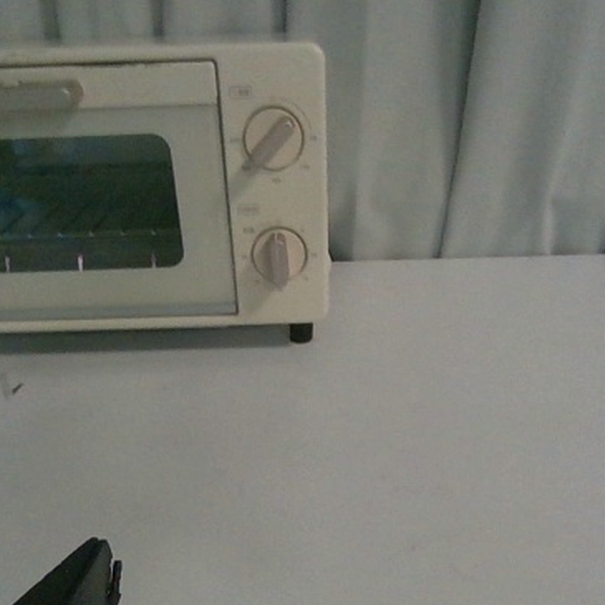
Report the bar handle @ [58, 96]'s offset above or below the gripper's aim line in the gripper's own frame. Reply in plain English.

Estimate: 2 centimeters up.

How far forward must the end effector still travel before its fingertips draw even with the bar handle? Reply in plain English.

The bar handle is 40 centimeters ahead.

In this wrist-cam shot, is the bar handle on the left or the right side of the fingers? Reply in plain English.

For the bar handle, it's left.

